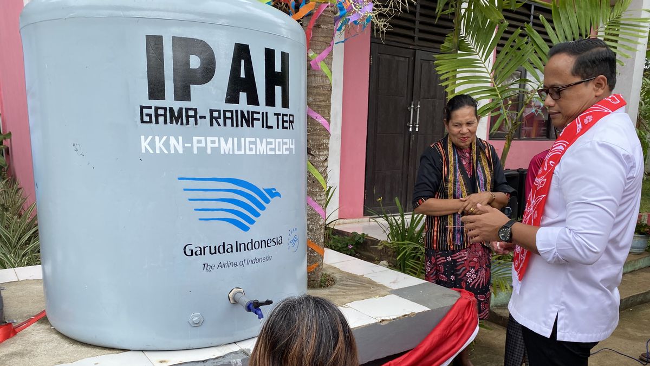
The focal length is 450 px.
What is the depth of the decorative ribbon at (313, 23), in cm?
245.2
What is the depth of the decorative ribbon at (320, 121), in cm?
267.0
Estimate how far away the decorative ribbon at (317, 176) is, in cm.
271.7
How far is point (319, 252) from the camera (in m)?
2.79
